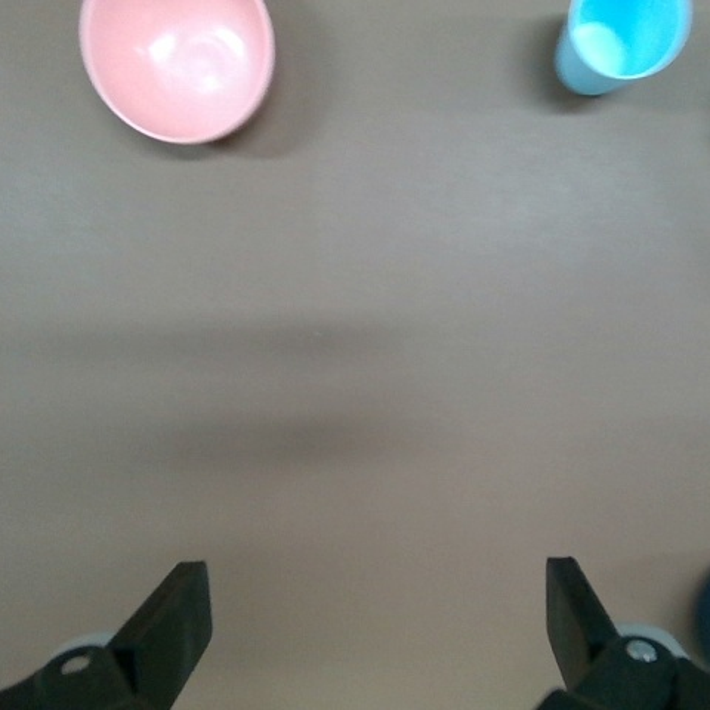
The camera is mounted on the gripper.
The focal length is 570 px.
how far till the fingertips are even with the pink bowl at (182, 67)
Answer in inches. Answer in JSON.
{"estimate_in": 12.2}
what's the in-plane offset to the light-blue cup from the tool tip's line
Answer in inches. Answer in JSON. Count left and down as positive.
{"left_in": -6.7, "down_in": -10.7}
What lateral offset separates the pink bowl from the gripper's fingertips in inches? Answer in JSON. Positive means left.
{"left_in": 6.6}
